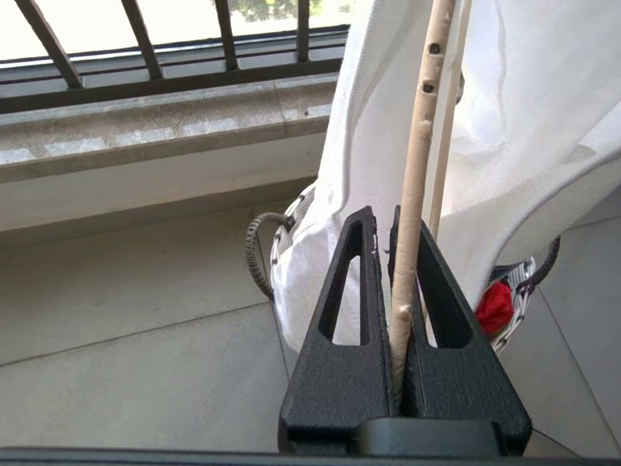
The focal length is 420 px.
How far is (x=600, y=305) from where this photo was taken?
0.971 meters

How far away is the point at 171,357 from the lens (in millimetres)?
893

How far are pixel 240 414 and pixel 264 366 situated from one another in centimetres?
10.2

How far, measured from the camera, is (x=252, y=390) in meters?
0.862

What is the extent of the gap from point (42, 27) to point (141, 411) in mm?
694

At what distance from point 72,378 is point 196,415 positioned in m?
0.262

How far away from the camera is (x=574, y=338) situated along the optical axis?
0.931m

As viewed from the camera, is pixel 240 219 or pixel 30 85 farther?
pixel 240 219

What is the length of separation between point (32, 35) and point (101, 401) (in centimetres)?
67.7

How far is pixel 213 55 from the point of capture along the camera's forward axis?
32.28 inches

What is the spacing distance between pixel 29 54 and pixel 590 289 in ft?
4.251

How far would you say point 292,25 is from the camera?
0.835m

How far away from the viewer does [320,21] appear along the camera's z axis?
83.7 centimetres

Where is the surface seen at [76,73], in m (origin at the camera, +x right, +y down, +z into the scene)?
(-0.398, -0.273, 0.754)

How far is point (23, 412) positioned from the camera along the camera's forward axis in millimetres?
838

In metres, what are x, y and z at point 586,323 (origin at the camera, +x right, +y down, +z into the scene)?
(0.662, 0.217, 0.949)

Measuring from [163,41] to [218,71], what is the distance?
0.388 feet

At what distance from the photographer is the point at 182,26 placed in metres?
0.794

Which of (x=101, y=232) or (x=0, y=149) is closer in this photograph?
(x=0, y=149)

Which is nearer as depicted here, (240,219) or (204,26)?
(204,26)

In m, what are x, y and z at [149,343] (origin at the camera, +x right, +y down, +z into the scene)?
(-0.337, 0.232, 0.908)
